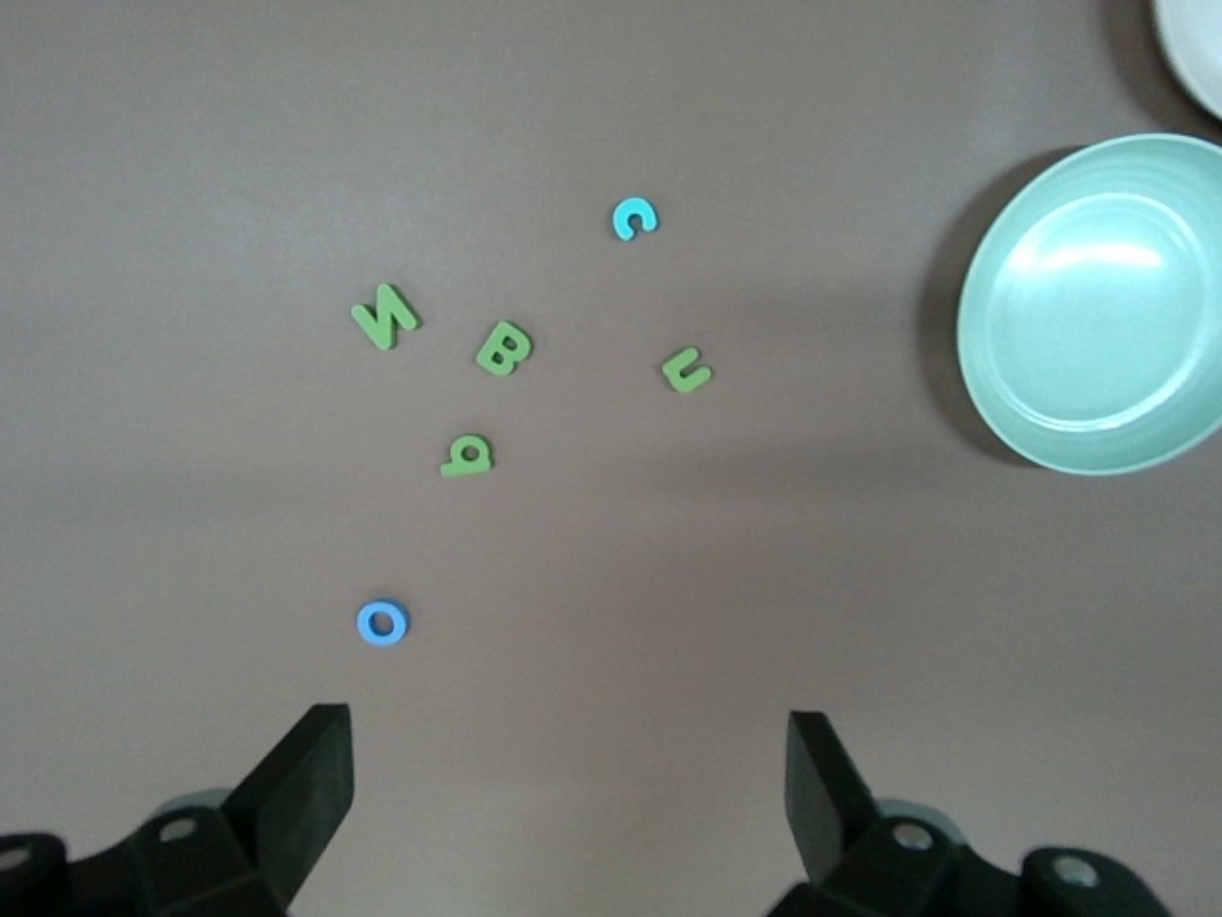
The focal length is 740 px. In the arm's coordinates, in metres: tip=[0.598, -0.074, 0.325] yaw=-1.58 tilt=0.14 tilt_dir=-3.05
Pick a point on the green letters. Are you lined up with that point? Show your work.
Green letters: pixel (506, 348)
Going straight down, the gripper lands at: (593, 452)
Error right in the picture ≈ -0.053 m
Error up in the picture ≈ 0.069 m
Picture right, in the arm's axes = (cos(yaw), sin(yaw)) = (cos(-1.58), sin(-1.58)) = (-0.009, -1.000)
Picture up, in the arm's axes = (-sin(yaw), cos(yaw)) = (1.000, -0.009)
Move = error right × picture right + error up × picture up = -0.053 × (-0.009, -1.000) + 0.069 × (1.000, -0.009) = (0.069, 0.052) m
Goal = tip + move = (0.598, -0.074) + (0.069, 0.052) = (0.667, -0.022) m
Distance to move = √(0.069² + 0.052²) = 0.086 m
Lined up (within 0.02 m)? 0.086 ≥ 0.02, so no
